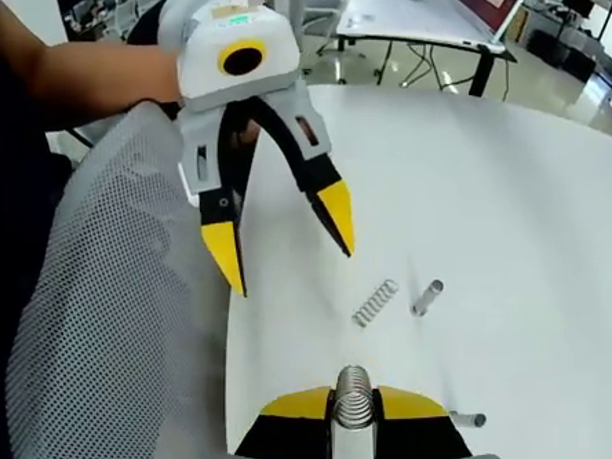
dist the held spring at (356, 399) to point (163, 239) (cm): 22.9
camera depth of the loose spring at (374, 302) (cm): 26.5
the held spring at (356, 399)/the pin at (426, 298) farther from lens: pin
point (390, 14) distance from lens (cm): 40.1
